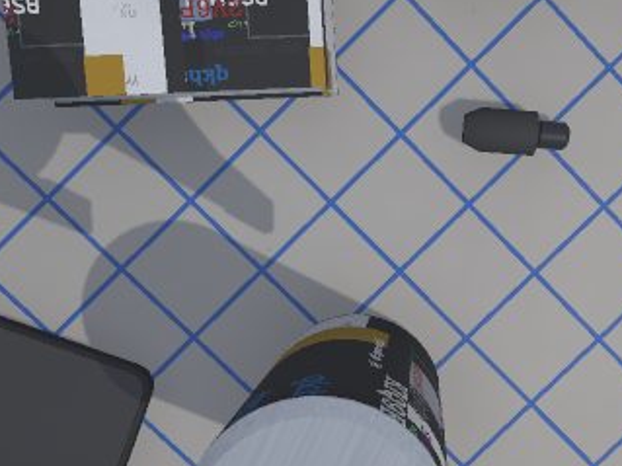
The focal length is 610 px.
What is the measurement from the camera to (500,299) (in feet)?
0.850

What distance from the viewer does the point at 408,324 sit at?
268mm

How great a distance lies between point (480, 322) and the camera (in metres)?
0.262

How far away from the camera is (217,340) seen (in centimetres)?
28.4

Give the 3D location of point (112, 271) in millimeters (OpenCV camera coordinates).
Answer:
(-81, 18, 290)

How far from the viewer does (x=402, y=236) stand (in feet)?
0.870

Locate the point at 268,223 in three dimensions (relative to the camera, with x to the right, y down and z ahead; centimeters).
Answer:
(-1.5, -0.4, 27.6)

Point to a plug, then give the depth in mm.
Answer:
(511, 131), 235 mm

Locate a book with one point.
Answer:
(129,4)

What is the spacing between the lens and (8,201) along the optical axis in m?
0.295

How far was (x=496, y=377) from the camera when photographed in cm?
26.2

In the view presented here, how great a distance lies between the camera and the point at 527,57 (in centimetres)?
24.8
